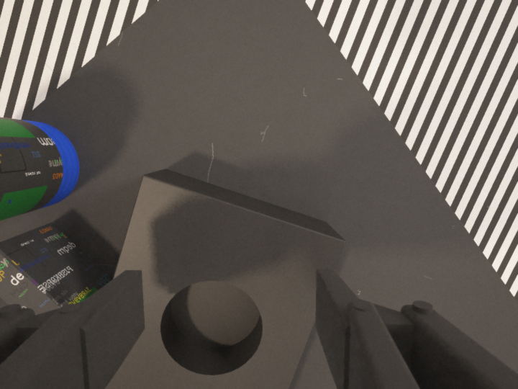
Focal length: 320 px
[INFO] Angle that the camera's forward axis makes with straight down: 9 degrees
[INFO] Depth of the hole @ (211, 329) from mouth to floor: 2.0 centimeters
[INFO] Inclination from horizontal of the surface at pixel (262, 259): 0 degrees
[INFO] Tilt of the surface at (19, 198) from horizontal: 90 degrees
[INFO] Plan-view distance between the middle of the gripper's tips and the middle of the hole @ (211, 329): 2.7 centimeters
